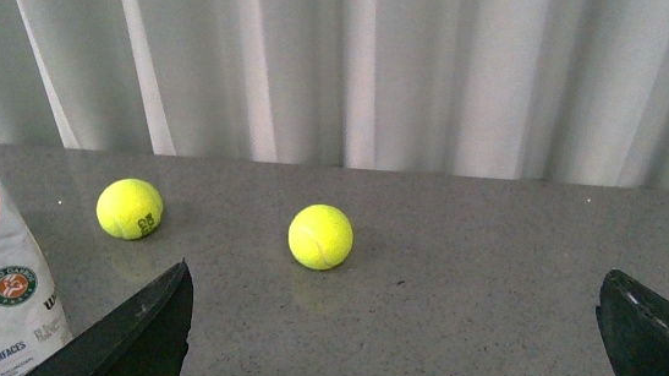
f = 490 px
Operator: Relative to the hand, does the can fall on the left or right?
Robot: Left.
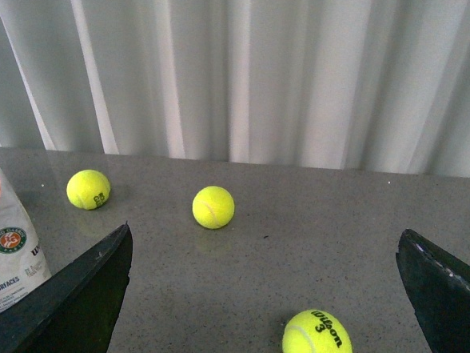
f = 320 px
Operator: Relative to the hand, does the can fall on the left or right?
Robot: Left.
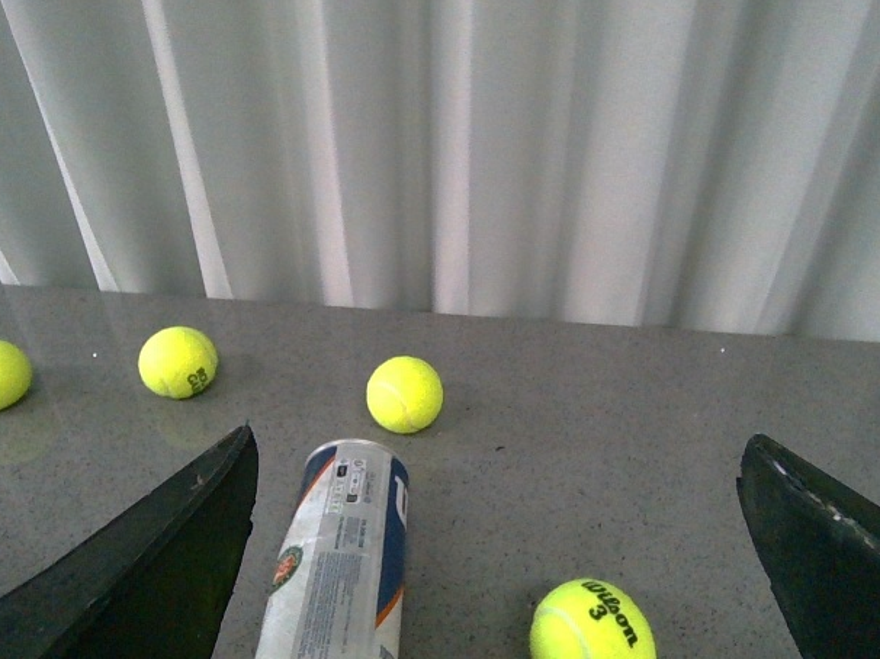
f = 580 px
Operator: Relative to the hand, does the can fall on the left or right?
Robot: Left.
